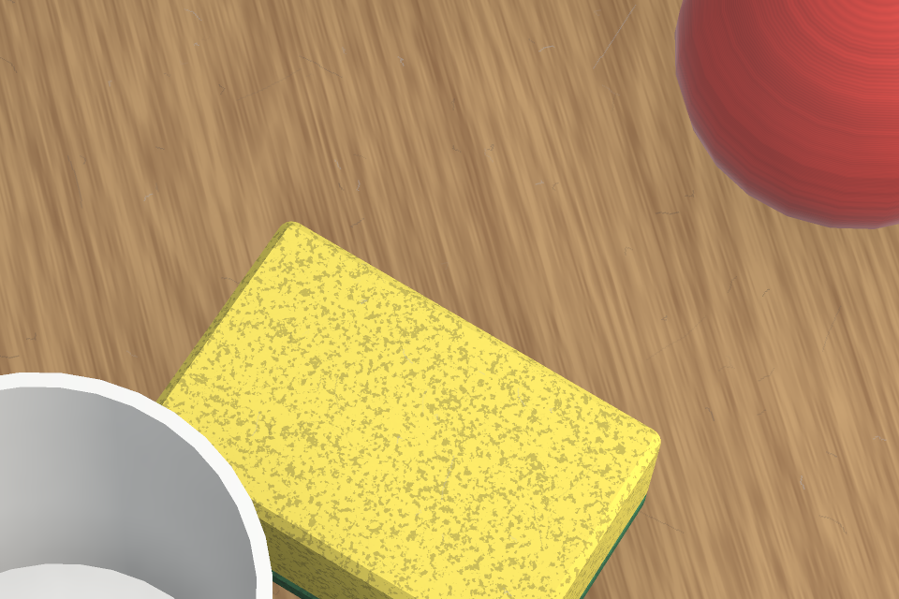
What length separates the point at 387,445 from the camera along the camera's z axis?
0.783 m

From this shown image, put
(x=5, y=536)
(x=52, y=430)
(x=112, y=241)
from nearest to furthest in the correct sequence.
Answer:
1. (x=52, y=430)
2. (x=5, y=536)
3. (x=112, y=241)

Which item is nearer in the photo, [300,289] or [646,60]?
[300,289]

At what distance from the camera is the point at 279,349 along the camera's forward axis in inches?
31.14

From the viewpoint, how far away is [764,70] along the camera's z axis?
0.796m

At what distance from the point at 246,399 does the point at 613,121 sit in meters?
0.125

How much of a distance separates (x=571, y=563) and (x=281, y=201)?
0.402ft

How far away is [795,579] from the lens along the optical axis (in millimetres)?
815

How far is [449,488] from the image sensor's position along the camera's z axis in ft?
2.559

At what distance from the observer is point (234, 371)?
78.8 centimetres

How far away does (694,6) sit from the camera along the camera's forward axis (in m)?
0.814

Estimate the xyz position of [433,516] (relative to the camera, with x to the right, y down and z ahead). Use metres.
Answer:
(-0.003, 0.045, 0.777)

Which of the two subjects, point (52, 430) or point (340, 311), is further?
point (340, 311)

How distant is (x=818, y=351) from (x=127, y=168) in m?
0.162

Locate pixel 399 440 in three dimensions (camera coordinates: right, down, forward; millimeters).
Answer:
(-11, 30, 784)

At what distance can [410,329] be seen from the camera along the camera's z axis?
79.4cm

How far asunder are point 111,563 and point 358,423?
63 mm
